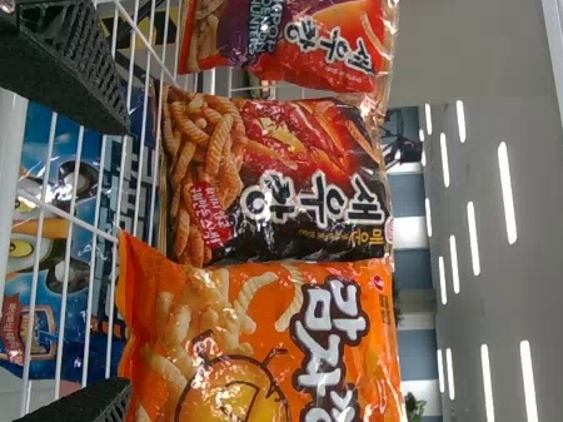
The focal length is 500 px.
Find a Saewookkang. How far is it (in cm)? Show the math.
Location: (295, 25)
Opposite edges: (183, 17), (397, 26)
Size in the image = sqrt((397 - 183)^2 + (26 - 17)^2) = 214 px
Actual size: about 20.6 cm
Depth = focal length * actual size / size in the image = 500 * 20.6 / 214 = 48.1 cm
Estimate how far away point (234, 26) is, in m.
0.43
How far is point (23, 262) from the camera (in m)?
0.39
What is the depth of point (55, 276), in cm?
39.6
